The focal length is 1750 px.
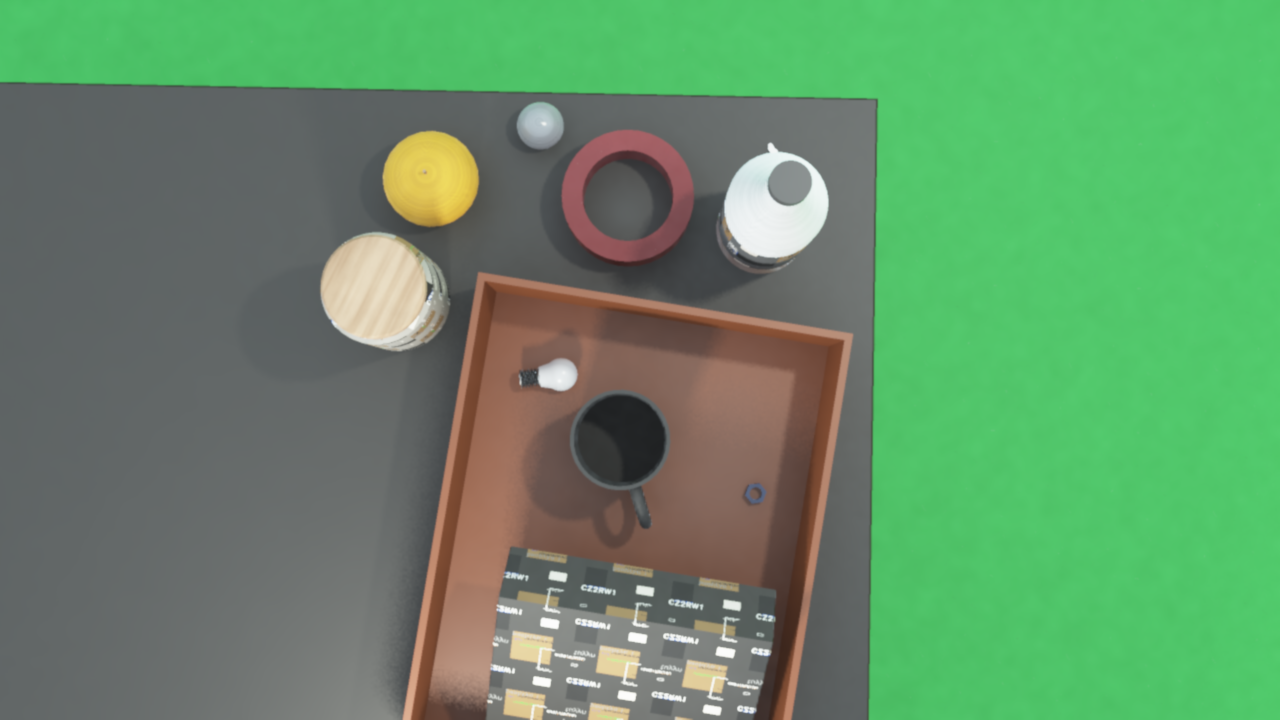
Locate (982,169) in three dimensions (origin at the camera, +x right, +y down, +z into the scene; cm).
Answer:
(42.0, -23.4, 214.6)

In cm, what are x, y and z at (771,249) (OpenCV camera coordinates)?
(9.9, -8.3, 131.4)

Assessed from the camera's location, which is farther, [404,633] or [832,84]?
[832,84]

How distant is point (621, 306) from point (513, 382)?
13.5 cm

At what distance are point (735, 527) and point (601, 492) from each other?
118 millimetres

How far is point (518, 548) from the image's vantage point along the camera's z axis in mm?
1381

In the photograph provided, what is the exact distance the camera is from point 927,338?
7.016ft

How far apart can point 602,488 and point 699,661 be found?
0.199m

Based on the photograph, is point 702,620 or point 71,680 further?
point 71,680

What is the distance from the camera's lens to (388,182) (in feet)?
4.751

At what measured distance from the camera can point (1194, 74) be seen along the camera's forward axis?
7.054 ft

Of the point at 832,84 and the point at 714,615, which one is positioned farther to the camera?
the point at 832,84

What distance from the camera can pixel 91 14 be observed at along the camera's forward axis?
215.2 cm

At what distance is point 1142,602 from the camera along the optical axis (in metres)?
2.127

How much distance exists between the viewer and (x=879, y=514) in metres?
2.131

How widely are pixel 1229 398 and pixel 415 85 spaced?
1067 millimetres

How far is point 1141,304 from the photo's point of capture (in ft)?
7.021
